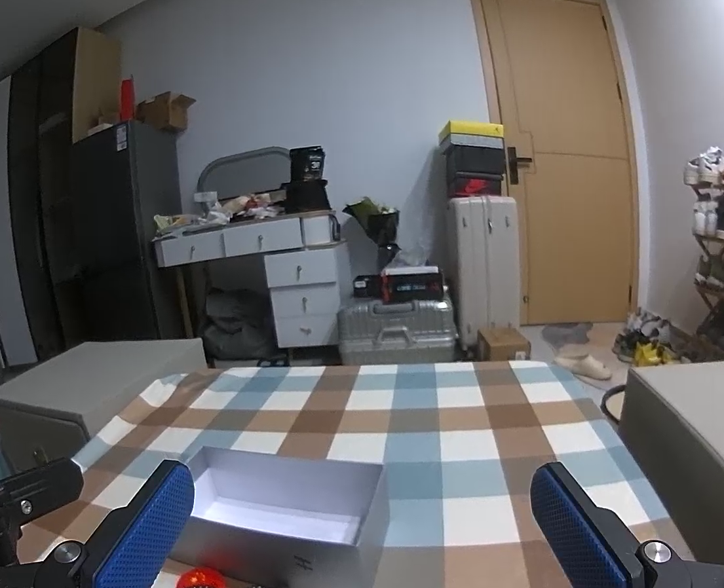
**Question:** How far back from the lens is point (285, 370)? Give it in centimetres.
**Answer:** Approximately 70.5 cm

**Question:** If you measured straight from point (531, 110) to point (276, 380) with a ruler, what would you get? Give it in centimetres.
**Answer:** Approximately 211.7 cm

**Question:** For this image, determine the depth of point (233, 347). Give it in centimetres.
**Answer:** Approximately 203.0 cm

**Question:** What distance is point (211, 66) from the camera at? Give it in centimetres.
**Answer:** Approximately 215.0 cm

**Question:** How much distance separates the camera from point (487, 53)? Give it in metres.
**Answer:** Approximately 1.961 m

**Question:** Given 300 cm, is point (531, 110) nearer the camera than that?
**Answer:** Yep

